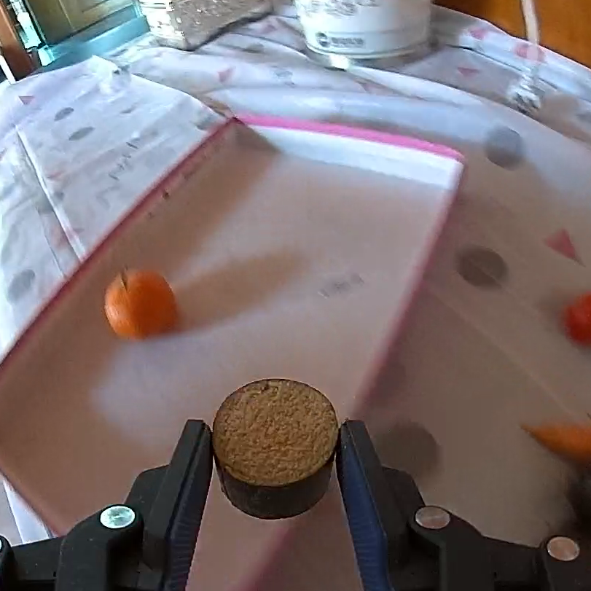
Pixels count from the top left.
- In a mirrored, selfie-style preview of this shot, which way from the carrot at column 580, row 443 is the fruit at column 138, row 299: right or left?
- Right
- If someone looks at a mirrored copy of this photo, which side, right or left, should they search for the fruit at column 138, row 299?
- Right
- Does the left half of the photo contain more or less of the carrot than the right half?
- Less
